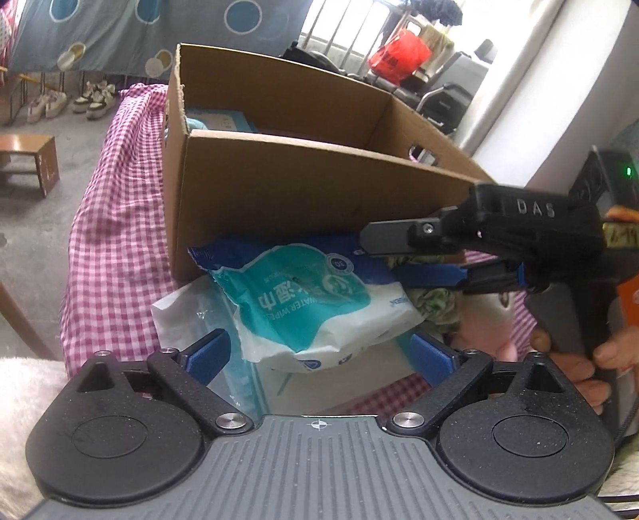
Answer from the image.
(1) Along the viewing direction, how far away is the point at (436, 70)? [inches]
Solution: 59.0 in from the camera.
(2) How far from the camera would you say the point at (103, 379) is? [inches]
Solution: Depth: 2.9 in.
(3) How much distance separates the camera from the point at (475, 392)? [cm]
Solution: 7.5 cm or so.
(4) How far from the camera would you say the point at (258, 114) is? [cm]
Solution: That's 38.9 cm.
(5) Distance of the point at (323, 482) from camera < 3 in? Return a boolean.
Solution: true
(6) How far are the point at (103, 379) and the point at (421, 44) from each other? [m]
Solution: roughly 1.651 m
